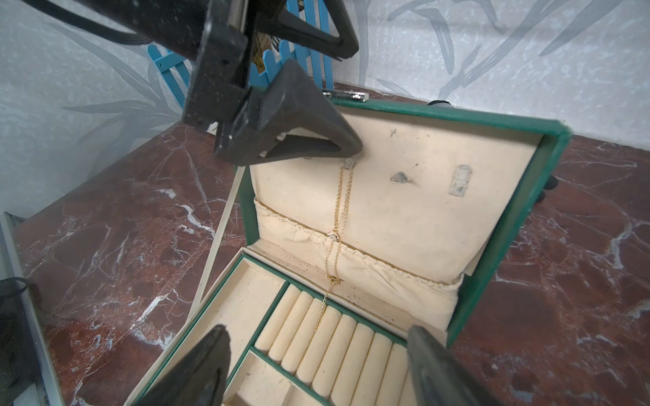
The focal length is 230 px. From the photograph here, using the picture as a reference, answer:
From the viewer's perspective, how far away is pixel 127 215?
424mm

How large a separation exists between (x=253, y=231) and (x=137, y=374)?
0.20 meters

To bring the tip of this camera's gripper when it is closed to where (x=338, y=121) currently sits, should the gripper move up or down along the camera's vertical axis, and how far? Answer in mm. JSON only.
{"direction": "up", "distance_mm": 93}

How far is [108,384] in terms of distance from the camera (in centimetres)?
26.3

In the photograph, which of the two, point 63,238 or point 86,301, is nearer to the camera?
point 86,301

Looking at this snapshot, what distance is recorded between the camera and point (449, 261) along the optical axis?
170 millimetres

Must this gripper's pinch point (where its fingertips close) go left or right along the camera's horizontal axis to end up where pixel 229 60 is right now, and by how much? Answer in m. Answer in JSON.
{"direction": "left", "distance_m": 0.035}

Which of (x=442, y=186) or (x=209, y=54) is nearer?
(x=209, y=54)

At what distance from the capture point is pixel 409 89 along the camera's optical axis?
549 mm

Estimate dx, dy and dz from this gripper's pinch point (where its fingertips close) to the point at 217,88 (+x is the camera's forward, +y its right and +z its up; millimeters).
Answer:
(7, -46, 99)

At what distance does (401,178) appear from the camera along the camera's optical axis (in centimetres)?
16.2

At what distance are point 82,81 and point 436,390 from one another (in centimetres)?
75.8

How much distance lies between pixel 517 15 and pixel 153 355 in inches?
27.71

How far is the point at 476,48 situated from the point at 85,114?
2.736 feet

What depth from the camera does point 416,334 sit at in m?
0.09

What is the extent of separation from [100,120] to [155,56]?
225mm

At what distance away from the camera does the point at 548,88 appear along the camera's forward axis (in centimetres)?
40.2

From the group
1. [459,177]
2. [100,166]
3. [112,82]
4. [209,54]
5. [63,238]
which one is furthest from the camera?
[100,166]

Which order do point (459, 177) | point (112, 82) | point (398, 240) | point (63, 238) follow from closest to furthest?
1. point (459, 177)
2. point (398, 240)
3. point (63, 238)
4. point (112, 82)

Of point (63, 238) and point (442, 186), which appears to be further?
point (63, 238)

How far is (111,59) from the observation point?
20.35 inches

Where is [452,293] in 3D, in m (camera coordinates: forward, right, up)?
(0.175, 0.103, -0.063)

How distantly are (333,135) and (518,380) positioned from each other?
10.96 inches

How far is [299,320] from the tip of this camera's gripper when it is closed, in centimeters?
14.0

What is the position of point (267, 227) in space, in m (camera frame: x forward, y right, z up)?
(0.264, -0.058, -0.024)

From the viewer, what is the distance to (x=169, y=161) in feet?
1.65

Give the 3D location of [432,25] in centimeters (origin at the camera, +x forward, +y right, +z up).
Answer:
(44.7, 22.7, 32.8)
